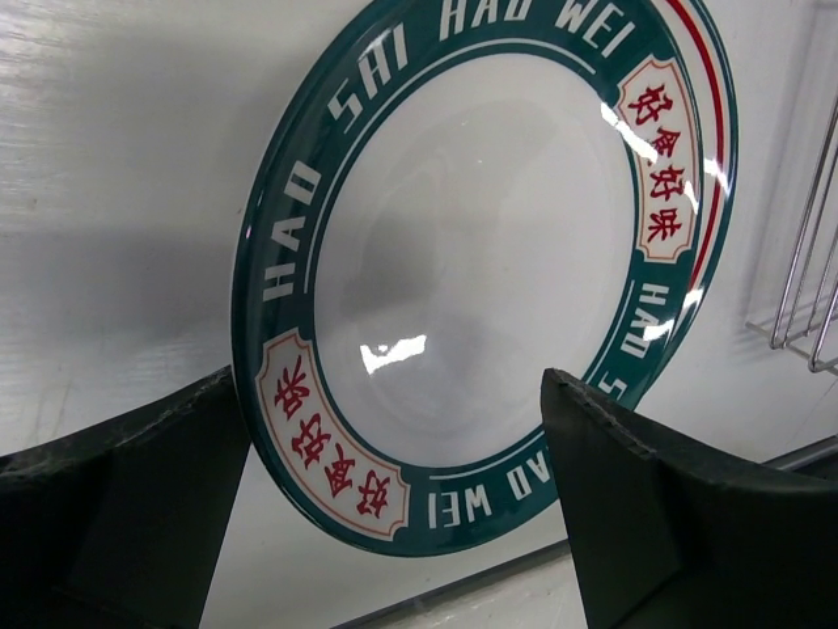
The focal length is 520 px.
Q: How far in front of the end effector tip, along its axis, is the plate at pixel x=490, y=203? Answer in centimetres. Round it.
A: 8
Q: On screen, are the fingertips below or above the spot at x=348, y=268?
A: Below
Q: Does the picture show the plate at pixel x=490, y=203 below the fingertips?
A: No
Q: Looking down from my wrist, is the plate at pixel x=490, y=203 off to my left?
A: No
